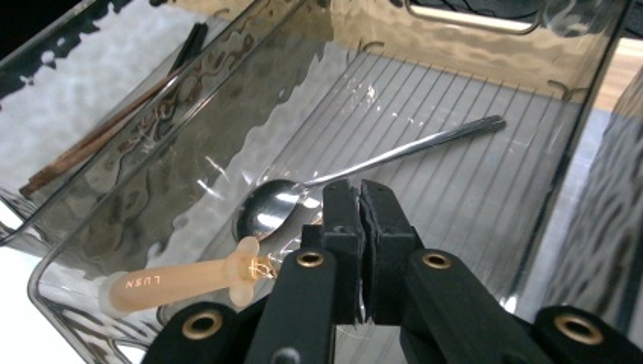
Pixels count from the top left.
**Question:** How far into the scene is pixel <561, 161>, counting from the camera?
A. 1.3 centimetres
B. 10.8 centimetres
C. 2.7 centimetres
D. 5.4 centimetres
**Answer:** B.

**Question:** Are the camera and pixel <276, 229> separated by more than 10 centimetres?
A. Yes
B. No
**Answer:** A.

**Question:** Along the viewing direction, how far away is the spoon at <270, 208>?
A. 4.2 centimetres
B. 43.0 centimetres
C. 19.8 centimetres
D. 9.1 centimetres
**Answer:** C.

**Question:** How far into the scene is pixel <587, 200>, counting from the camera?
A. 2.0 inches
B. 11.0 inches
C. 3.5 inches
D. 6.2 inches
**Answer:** D.

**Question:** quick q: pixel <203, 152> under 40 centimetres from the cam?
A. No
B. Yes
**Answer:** B.

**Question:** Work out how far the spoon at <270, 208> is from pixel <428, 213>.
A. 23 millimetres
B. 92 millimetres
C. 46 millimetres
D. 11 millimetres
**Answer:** B.

